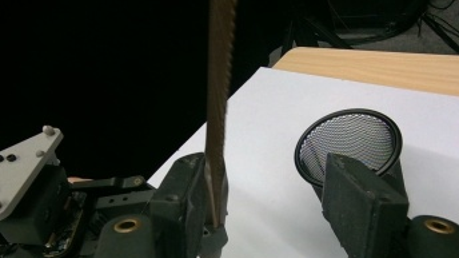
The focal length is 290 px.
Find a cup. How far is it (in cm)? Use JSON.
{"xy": [350, 143], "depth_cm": 28.9}
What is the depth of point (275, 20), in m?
1.497
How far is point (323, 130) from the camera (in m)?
0.286
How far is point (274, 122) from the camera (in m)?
0.470
